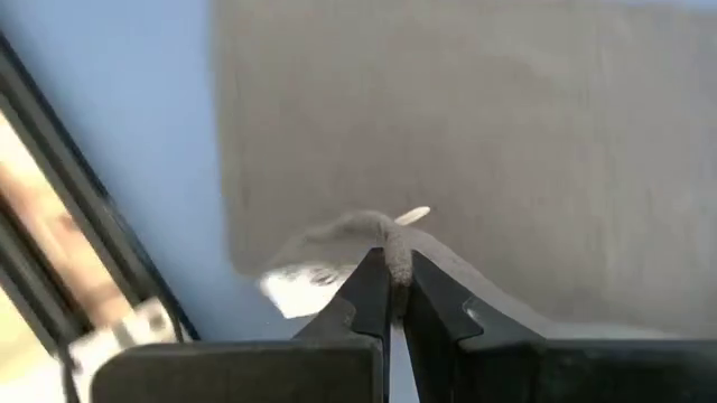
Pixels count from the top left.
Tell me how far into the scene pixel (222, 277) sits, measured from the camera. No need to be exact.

268 millimeters

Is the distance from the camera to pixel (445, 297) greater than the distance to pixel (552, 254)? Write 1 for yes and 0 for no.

0

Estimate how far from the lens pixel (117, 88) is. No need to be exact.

264 millimeters

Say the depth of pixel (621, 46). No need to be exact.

262 millimeters

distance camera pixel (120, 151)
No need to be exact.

262 millimeters

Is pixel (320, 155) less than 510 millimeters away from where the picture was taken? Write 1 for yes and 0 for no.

1

